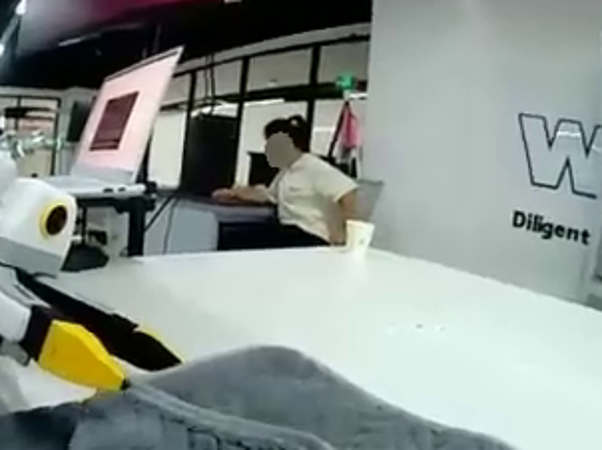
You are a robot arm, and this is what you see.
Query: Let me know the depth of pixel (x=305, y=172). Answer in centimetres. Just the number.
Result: 225.8
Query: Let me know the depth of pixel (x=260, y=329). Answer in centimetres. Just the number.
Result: 43.6
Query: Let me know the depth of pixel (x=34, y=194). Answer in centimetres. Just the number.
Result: 24.2
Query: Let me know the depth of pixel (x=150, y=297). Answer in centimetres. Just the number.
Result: 48.8
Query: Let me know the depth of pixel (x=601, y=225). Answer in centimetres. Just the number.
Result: 162.5
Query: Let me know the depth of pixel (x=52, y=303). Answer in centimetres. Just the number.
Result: 25.4
